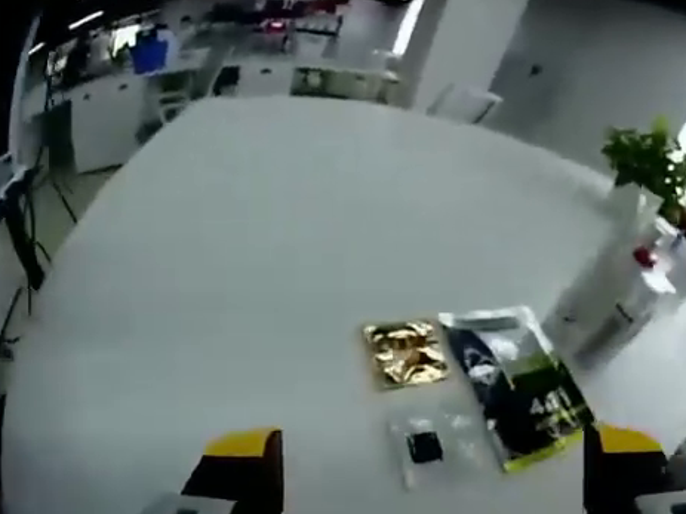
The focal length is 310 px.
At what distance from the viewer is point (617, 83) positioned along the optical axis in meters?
1.57

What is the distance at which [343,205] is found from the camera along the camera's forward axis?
1.378ft

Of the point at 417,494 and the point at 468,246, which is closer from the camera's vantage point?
the point at 417,494

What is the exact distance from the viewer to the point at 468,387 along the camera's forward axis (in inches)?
8.83

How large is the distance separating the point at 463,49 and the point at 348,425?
293.0 centimetres

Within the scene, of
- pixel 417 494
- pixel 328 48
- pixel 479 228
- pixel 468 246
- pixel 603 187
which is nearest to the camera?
pixel 417 494

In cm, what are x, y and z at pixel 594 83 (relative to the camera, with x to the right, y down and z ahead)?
(201.9, -166.5, 177.2)

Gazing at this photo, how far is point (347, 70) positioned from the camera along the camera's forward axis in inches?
86.09

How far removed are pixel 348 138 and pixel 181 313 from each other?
52.2cm

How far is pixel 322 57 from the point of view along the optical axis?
99.59 inches

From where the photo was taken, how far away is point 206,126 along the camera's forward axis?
64.8 centimetres

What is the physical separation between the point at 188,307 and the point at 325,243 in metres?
0.16

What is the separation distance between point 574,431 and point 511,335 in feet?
0.38

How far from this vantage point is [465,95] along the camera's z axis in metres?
1.07

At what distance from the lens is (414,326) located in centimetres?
27.2

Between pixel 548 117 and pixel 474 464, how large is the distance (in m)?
3.19

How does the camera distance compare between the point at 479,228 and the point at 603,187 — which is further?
the point at 603,187

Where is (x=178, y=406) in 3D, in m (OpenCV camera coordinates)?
(-0.128, 0.100, 0.189)

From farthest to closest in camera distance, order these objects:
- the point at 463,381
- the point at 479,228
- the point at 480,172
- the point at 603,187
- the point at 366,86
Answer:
the point at 366,86, the point at 603,187, the point at 480,172, the point at 479,228, the point at 463,381

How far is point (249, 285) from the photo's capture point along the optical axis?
28.9cm

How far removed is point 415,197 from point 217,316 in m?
0.34

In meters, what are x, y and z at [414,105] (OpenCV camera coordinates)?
(0.554, -1.369, 2.532)
